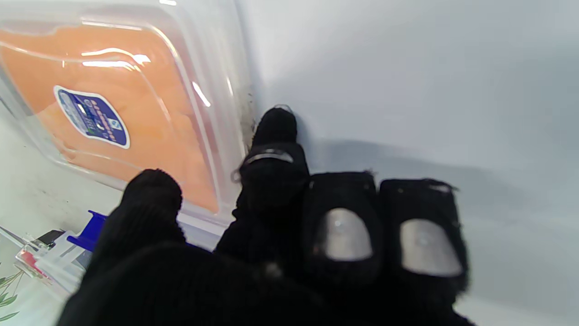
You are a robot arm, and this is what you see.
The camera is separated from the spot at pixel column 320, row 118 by 4 in.
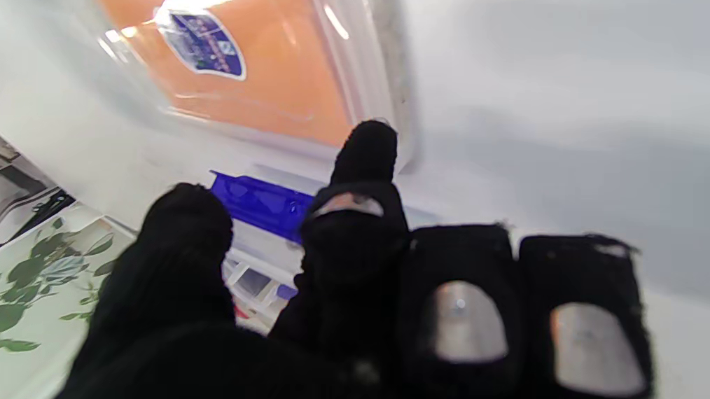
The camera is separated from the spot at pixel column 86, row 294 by 35 in.
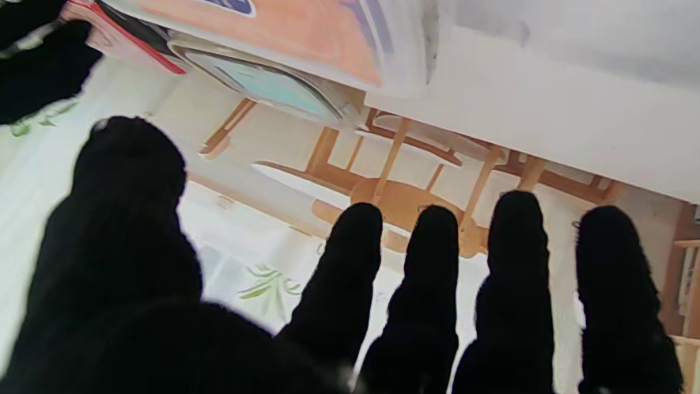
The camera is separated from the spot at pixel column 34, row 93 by 10 in.
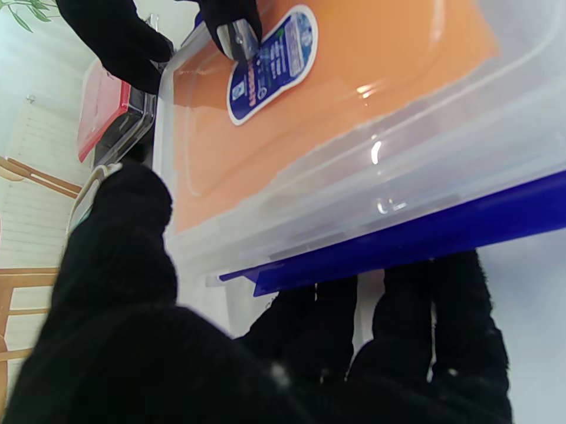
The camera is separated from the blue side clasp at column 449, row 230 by 4 in.
